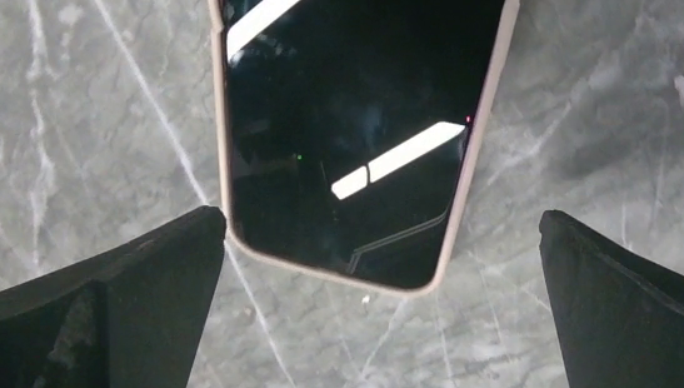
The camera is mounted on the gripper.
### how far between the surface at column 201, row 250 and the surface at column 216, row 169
The surface at column 201, row 250 and the surface at column 216, row 169 are 57 mm apart.

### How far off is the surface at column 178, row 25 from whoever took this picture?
From the viewpoint of this photo, the surface at column 178, row 25 is 161 mm away.

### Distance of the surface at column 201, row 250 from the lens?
The camera is separated from the surface at column 201, row 250 by 139 mm.

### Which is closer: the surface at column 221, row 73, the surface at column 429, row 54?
The nearer to the camera, of the surface at column 221, row 73 and the surface at column 429, row 54, is the surface at column 429, row 54.

